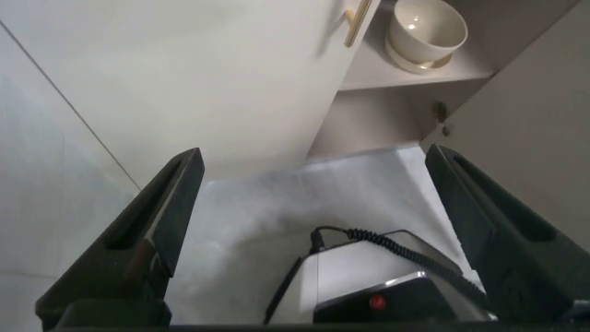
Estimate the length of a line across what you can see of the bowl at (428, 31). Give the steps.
Actual size: about 15.3 cm
Edges: (389, 31), (467, 31)
Size in the image = 467 - 389 = 78 px
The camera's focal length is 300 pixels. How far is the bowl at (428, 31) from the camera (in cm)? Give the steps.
Depth = focal length * actual size / size in the image = 300 * 15.3 / 78 = 58.8 cm
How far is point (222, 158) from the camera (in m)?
0.63
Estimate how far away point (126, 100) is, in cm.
39.2
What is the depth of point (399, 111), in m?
0.92
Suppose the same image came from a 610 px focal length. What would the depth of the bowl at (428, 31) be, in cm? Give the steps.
Depth = focal length * actual size / size in the image = 610 * 15.3 / 78 = 119.7 cm
